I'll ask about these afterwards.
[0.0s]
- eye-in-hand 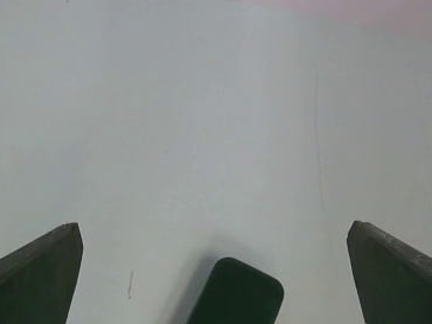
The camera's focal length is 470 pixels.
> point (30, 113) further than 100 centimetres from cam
No
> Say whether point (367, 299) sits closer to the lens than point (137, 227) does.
Yes
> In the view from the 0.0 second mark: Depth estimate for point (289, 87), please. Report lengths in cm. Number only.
56.2
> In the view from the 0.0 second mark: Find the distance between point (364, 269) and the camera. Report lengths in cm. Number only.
13.4
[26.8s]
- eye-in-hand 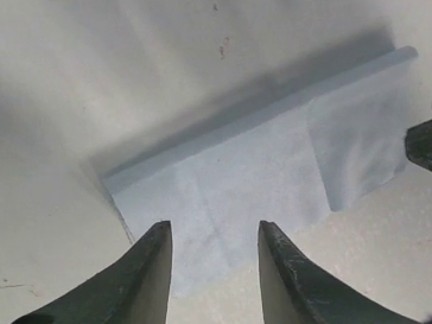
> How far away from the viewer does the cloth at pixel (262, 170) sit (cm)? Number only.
19.6
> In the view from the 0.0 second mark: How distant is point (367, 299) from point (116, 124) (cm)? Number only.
40.6
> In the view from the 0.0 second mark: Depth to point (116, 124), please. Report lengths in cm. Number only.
49.9
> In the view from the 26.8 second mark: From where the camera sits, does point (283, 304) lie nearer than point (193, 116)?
Yes
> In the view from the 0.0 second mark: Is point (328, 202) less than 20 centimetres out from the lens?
No
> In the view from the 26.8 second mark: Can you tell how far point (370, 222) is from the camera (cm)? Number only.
22.9
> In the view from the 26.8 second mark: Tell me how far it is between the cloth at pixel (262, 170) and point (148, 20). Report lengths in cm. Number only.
7.6
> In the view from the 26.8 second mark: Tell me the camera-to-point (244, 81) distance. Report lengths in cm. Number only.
18.2
